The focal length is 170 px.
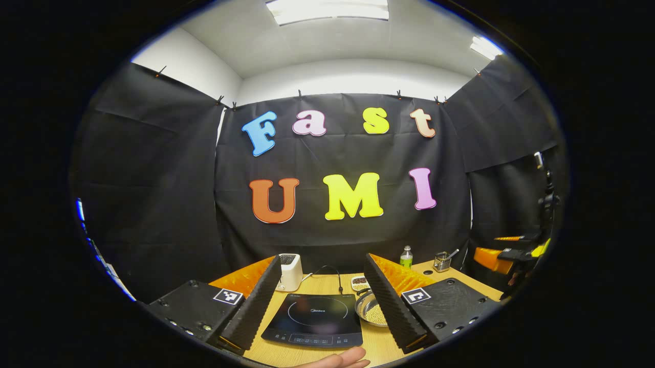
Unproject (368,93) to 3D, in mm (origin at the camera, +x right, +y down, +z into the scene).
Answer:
(350, -865, 1103)

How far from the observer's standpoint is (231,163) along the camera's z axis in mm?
964

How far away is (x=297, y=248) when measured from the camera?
0.863 metres

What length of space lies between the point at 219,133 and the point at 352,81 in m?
1.403

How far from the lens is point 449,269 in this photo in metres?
0.522

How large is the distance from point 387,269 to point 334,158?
35.68 inches

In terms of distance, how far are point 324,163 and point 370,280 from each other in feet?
2.930

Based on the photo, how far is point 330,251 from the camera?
2.801 feet

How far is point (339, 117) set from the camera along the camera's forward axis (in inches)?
40.20

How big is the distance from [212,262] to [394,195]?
3.959 feet

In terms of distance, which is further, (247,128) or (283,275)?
(247,128)

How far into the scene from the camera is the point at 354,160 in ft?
3.179

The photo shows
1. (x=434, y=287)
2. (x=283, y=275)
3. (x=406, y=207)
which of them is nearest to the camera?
(x=434, y=287)

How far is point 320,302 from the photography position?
44.3 centimetres

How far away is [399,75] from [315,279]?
2.142 metres

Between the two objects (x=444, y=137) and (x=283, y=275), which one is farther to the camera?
(x=444, y=137)

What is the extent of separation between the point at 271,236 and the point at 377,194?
673mm

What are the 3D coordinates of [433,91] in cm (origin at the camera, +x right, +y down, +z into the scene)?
(107.7, -108.6, 110.0)

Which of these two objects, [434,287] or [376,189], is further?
[376,189]

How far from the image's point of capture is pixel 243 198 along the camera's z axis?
924 mm

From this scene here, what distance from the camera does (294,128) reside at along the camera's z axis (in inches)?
39.76

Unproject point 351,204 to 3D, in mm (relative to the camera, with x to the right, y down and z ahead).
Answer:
(148, 118, 918)

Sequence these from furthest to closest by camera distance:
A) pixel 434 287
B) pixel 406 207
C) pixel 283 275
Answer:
1. pixel 406 207
2. pixel 283 275
3. pixel 434 287
